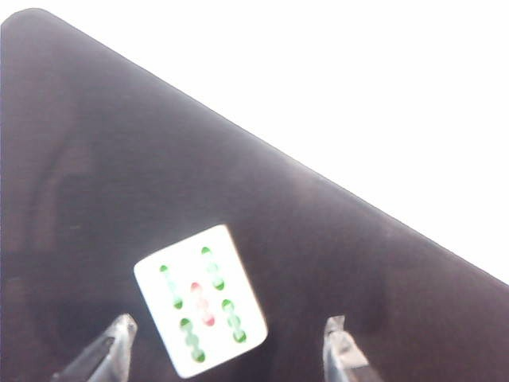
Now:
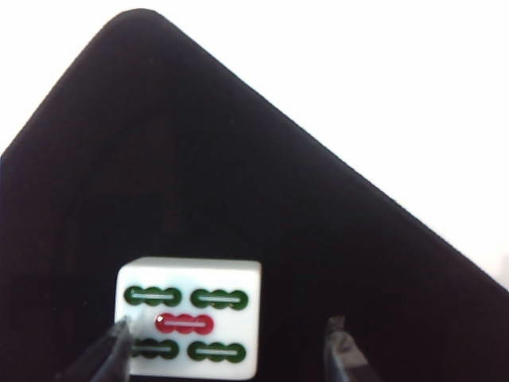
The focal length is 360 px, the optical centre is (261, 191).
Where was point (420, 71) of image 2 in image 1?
[287, 35]
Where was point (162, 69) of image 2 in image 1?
[62, 57]
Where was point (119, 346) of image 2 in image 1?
on the gripper
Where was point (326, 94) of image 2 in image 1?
[211, 63]
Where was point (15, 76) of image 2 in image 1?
out of view
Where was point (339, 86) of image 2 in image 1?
[221, 55]
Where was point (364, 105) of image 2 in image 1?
[245, 69]
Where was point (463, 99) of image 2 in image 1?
[324, 55]
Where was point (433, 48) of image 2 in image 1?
[294, 14]
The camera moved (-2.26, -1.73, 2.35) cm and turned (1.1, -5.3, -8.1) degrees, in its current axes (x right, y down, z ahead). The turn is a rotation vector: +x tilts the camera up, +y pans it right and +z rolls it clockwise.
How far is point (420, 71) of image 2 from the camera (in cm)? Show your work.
Match in image 1: (287, 35)
Lens distortion: small
With the camera's turn undone = (287, 35) rotated by (-1.1, 5.3, 8.1) degrees = (342, 49)
Disparity in x = 342 - 420 = -78 px
Pixels from centre = 342 - 261 = 81 px
Depth = (focal length * move right - pixels from centre * move ahead) / disparity = (360 * (-2.26) - 81 * 2.35) / (-78) = (-813.6 - 190.35) / (-78) = -1003.95 / (-78) = 12.9 cm
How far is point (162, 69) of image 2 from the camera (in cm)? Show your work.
Match in image 1: (62, 57)
Lens distortion: small
With the camera's turn undone = (62, 57) rotated by (-1.1, 5.3, 8.1) degrees = (124, 47)
Disparity in x = 124 - 162 = -38 px
Pixels from centre = 124 - 261 = -137 px
Depth = (focal length * move right - pixels from centre * move ahead) / disparity = (360 * (-2.26) - (-137) * 2.35) / (-38) = (-813.6 - (-321.95)) / (-38) = -491.65 / (-38) = 12.9 cm
